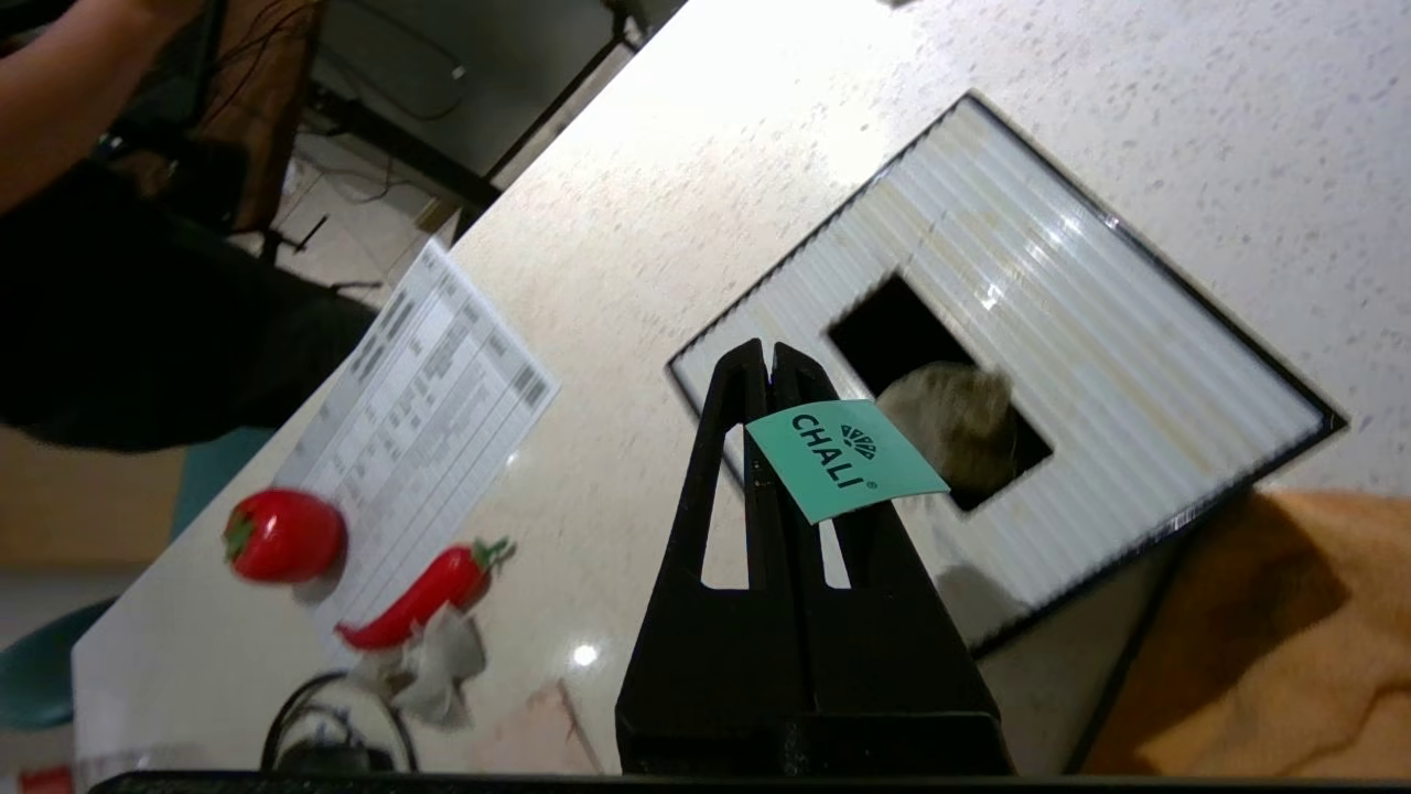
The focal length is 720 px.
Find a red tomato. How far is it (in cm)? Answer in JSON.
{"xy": [284, 536], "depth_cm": 52.3}
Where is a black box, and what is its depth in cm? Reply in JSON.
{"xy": [1112, 363], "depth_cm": 18.4}
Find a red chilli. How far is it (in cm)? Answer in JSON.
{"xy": [423, 583], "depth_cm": 47.2}
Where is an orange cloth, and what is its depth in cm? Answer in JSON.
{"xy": [1269, 639], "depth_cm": 25.7}
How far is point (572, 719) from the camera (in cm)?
42.3
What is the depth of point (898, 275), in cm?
21.7
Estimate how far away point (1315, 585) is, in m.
0.247
